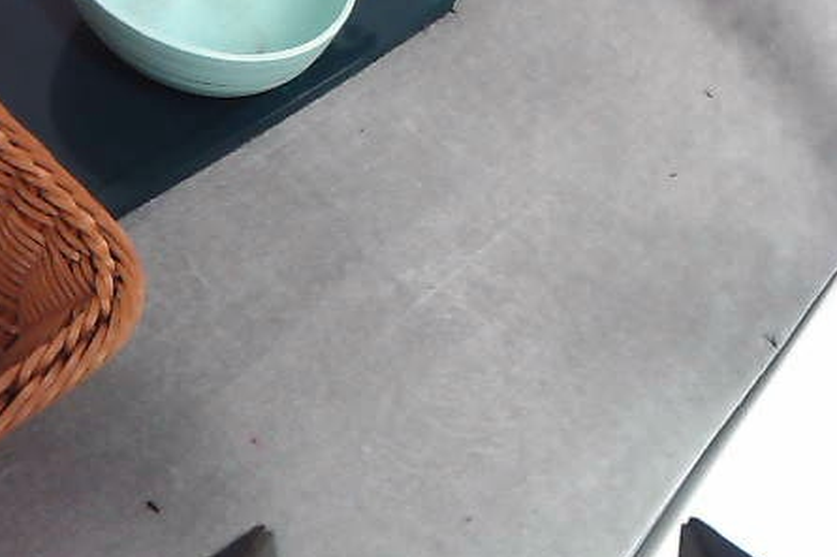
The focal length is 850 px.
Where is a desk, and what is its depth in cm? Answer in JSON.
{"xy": [486, 264], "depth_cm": 40.8}
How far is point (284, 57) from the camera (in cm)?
33.9
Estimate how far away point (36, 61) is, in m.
0.358
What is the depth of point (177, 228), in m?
0.355
